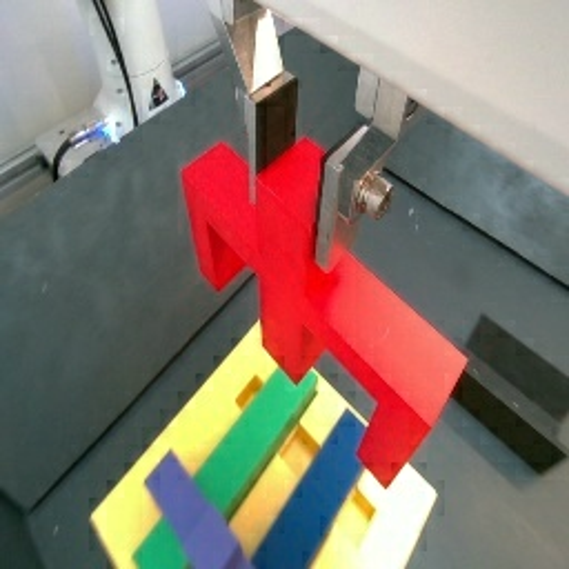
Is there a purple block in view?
Yes.
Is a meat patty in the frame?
No.
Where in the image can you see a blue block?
323,494
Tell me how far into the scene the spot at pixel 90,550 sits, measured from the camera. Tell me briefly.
Roughly 35.4 centimeters from the viewpoint.
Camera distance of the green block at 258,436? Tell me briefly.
I'd estimate 32.6 centimeters.
